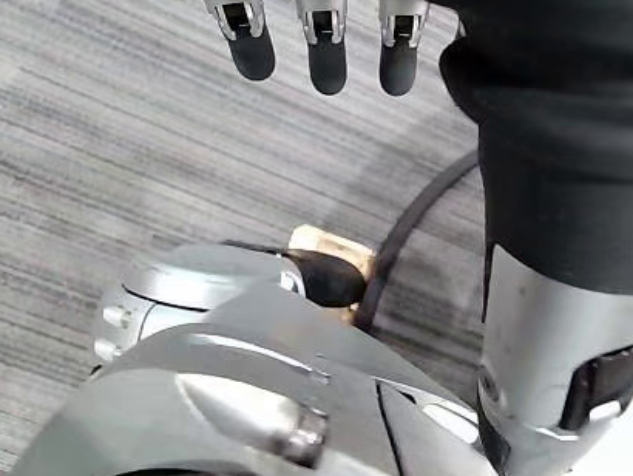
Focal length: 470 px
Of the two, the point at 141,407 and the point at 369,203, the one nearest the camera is the point at 141,407.
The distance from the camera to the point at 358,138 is 58.1 centimeters.
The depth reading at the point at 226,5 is 15.4 centimeters.
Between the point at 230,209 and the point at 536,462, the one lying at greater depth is the point at 230,209.
